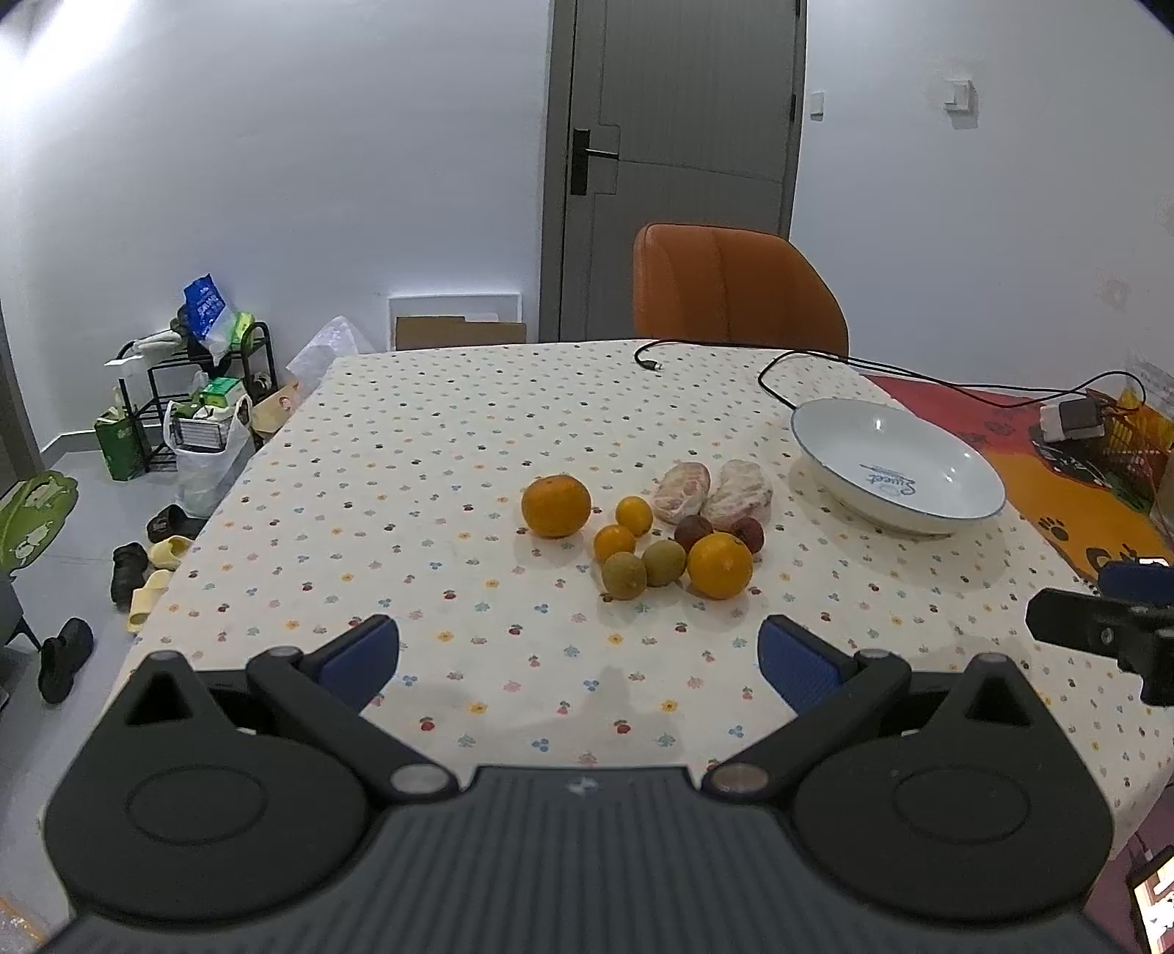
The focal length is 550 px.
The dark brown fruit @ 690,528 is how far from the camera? Approximately 0.338 m.
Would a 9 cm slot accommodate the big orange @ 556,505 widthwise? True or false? True.
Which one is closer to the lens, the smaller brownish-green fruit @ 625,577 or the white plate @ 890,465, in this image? The smaller brownish-green fruit.
